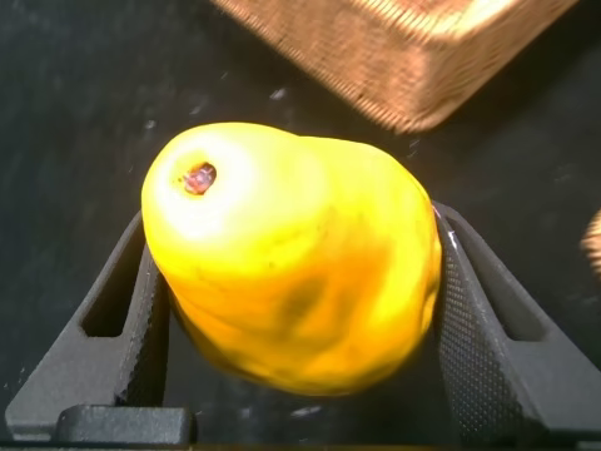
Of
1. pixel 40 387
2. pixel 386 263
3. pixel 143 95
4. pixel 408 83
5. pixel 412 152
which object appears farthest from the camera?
pixel 143 95

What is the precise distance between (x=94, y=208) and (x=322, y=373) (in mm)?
176

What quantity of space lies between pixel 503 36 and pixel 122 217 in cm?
22.3

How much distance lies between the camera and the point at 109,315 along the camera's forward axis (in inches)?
3.58

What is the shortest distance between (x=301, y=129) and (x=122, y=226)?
0.375ft

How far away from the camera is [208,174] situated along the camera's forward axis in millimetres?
78

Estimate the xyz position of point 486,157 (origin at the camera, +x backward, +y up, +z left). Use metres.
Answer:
(-0.228, 0.037, -0.100)

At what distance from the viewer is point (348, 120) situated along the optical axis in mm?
240

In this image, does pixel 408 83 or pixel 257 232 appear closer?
pixel 257 232

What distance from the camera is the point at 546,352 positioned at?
82mm

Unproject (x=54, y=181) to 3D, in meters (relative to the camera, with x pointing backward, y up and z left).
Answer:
(-0.224, 0.026, 0.143)

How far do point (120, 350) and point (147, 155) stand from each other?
0.575 ft

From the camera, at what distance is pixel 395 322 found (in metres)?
0.09

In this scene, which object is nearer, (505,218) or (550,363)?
(550,363)

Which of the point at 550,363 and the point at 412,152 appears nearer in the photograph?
the point at 550,363

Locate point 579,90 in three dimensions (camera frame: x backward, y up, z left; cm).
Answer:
(-24.7, 7.7, -15.9)

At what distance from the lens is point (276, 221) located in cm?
7.3

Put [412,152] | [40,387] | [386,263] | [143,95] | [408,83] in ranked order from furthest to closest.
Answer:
[143,95], [412,152], [408,83], [386,263], [40,387]

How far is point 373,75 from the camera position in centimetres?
21.6

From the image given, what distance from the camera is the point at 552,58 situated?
258mm

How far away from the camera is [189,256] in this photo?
7.4 centimetres

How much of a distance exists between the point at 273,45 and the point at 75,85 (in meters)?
0.13

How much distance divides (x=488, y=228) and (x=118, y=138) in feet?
0.69
